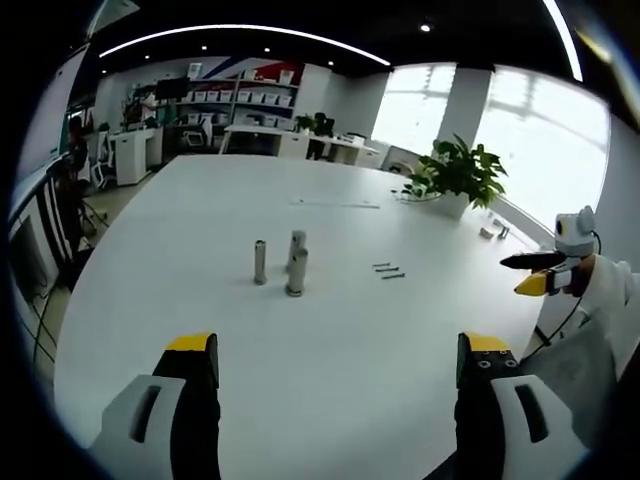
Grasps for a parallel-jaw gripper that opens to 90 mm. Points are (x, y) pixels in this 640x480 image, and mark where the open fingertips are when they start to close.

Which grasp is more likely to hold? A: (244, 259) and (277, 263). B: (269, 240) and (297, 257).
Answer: A

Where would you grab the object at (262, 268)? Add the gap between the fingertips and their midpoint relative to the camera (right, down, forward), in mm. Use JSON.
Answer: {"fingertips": [[247, 252], [275, 272]], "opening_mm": 54, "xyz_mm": [-95, 23, 262]}

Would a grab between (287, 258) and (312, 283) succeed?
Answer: Yes

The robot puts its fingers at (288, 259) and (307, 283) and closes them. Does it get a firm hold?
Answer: Yes

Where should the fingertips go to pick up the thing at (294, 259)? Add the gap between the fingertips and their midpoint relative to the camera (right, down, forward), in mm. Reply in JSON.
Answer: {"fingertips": [[282, 268], [312, 273]], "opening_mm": 40, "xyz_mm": [-46, 34, 264]}

